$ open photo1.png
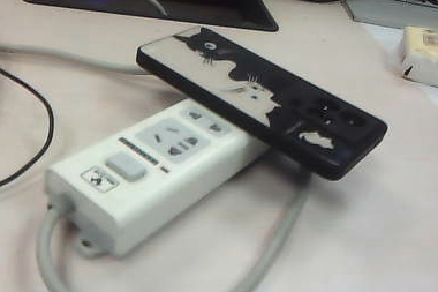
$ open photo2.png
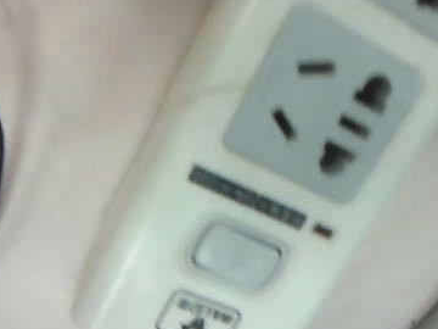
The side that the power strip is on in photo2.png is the right.
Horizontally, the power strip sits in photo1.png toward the left.
